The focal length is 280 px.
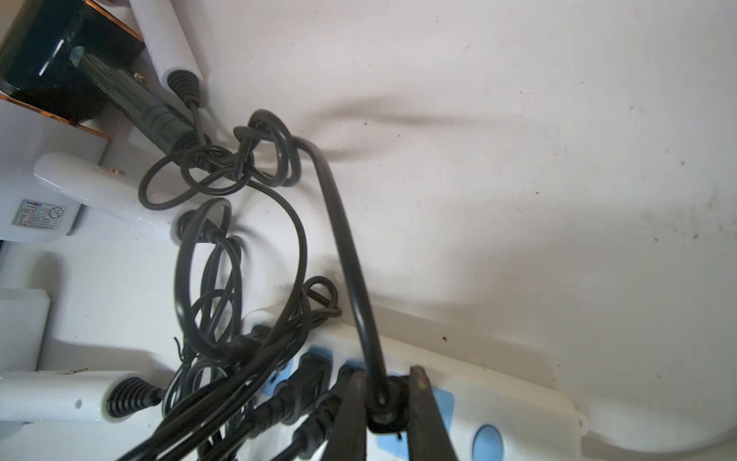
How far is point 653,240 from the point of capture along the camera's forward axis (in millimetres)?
133

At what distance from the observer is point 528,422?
0.116 meters

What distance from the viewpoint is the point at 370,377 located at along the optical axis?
0.280 ft

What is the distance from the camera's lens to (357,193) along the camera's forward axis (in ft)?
0.624

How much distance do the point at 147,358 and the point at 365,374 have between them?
231 millimetres

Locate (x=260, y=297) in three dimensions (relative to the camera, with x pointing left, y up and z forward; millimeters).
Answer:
(78, -45, 203)

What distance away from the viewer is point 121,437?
22.4 centimetres

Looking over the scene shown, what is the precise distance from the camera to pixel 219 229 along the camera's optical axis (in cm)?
21.4

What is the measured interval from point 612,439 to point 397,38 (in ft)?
0.842

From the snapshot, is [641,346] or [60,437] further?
[60,437]

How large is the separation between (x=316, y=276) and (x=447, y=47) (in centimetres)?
17.2

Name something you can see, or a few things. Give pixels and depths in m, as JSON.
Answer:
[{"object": "small black moulded plug", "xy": [383, 411], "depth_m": 0.076}, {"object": "white plastic power strip", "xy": [515, 399], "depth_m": 0.120}]

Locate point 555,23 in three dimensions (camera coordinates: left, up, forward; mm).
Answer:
(-118, 122, 169)

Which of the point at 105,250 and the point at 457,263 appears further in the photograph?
the point at 105,250

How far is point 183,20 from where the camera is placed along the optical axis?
0.957 ft

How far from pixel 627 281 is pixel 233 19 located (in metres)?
0.359

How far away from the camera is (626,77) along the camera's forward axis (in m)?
0.150

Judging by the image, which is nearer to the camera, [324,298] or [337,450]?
[337,450]
